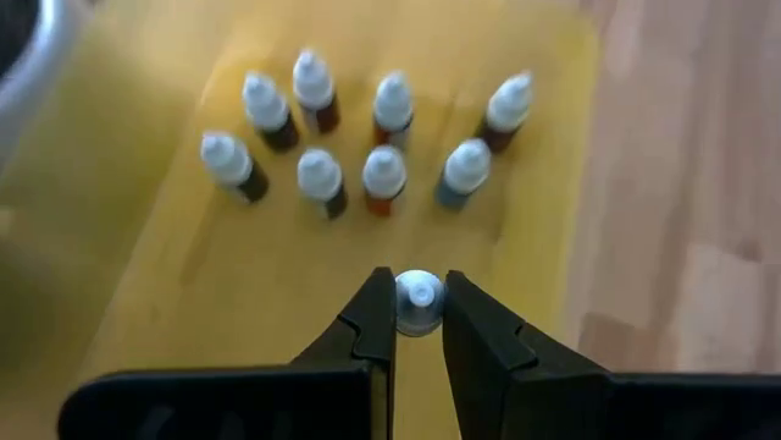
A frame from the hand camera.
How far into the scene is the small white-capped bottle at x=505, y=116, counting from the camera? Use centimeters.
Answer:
Depth: 17.3 cm.
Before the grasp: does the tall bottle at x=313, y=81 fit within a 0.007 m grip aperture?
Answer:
no
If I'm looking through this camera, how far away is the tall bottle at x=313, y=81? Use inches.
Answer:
6.6 in or so.
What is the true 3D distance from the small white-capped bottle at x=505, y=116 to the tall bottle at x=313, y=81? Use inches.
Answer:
Straight line: 3.3 in.
